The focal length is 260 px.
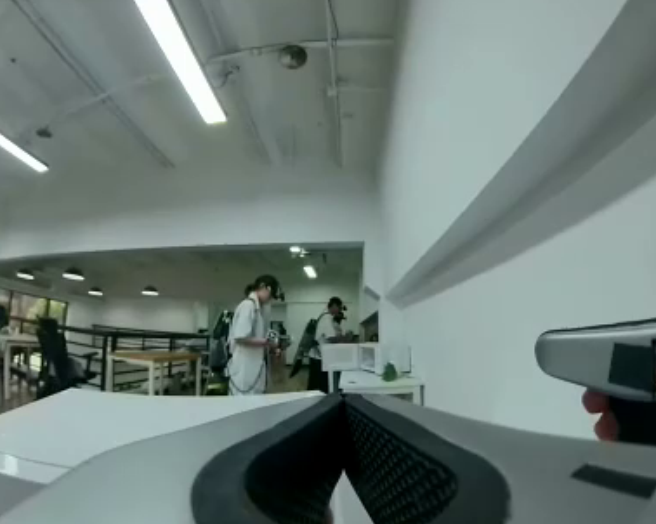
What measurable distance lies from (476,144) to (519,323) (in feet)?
1.857

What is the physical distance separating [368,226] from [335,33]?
6.288 feet

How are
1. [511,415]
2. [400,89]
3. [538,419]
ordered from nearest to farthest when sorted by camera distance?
[538,419]
[511,415]
[400,89]

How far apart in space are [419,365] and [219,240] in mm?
2558

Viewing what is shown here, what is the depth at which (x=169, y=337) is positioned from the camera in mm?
4248

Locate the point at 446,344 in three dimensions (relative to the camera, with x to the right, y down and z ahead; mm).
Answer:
(650, 455, 1319)

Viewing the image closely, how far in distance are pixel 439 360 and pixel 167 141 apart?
12.327 feet

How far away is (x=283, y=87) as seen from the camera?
7.095 feet

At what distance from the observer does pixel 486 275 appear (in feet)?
2.984

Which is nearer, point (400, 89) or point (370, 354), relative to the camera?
point (400, 89)

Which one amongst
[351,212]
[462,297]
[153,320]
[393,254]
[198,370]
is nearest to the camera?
[462,297]

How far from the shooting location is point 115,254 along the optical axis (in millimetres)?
3279

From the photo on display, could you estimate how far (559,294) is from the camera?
1.719ft

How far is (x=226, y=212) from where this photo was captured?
10.246ft

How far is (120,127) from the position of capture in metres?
2.653

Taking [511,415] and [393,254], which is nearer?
[511,415]

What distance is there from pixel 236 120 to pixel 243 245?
141.8 cm

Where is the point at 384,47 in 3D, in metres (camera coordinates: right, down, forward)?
(0.399, -1.595, 1.599)

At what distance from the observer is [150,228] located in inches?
124.88

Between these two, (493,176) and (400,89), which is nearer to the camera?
(493,176)

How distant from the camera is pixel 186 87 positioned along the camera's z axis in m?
1.643

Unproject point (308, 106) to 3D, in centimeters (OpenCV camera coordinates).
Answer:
(-21.1, -155.8, 240.5)

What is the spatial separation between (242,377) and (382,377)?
1020 mm
